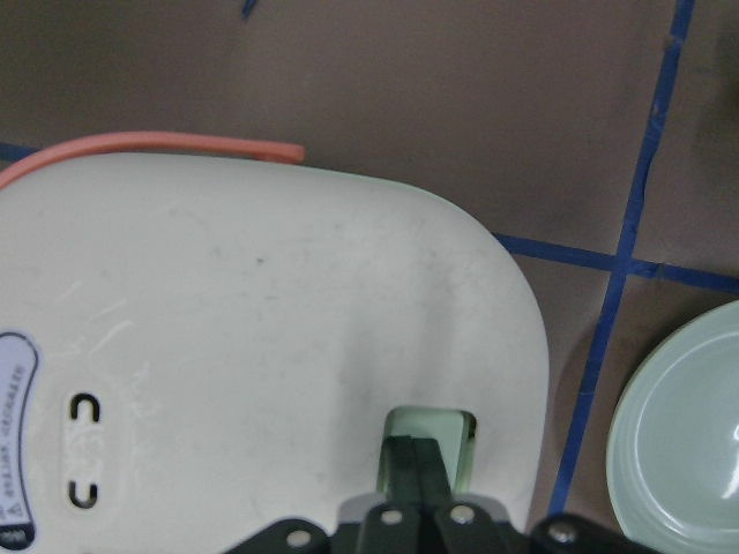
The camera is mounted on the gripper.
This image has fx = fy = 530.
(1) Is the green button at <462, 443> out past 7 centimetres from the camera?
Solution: Yes
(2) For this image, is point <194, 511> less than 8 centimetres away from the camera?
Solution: No
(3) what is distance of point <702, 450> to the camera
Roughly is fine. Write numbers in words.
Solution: Thirty-four centimetres
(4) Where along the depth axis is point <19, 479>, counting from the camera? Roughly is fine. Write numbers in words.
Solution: Fifteen centimetres
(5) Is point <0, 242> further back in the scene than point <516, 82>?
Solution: No
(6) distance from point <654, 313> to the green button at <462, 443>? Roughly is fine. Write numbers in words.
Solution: Twenty-four centimetres
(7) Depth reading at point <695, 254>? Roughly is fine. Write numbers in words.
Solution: Thirty-three centimetres
